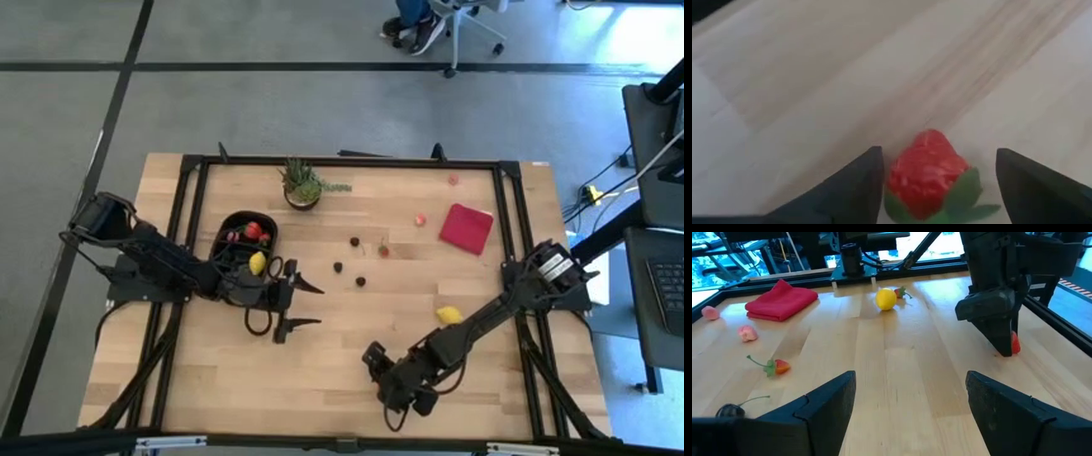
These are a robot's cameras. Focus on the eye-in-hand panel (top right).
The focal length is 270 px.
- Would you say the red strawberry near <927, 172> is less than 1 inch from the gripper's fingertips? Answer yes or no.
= yes
